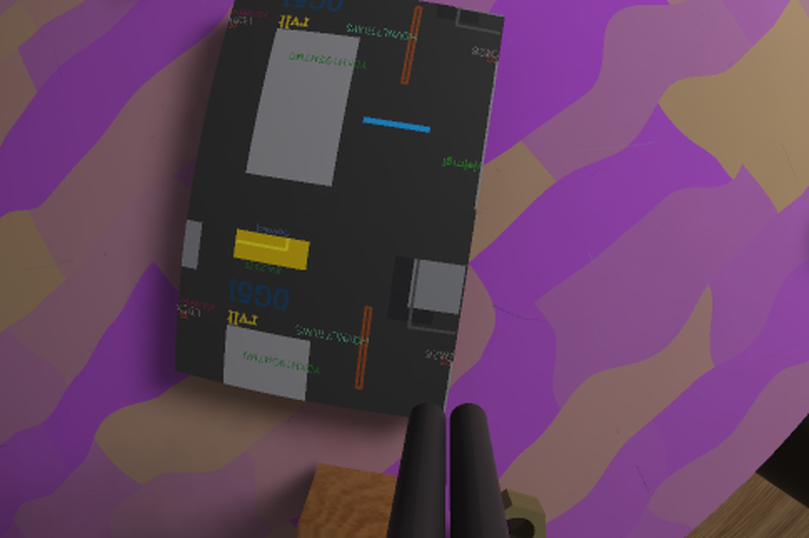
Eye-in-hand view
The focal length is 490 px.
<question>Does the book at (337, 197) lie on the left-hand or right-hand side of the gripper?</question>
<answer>The book at (337, 197)? left.</answer>
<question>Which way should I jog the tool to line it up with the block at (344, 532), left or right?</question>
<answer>The block at (344, 532)? left.</answer>
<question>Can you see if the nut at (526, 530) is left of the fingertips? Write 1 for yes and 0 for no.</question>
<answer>0</answer>
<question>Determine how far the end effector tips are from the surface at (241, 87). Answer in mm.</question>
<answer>Approximately 161 mm.</answer>
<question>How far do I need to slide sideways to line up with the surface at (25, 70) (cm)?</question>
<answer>Close to 24.9 cm left.</answer>
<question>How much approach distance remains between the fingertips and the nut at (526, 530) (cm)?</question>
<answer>9.4 cm from the fingertips.</answer>
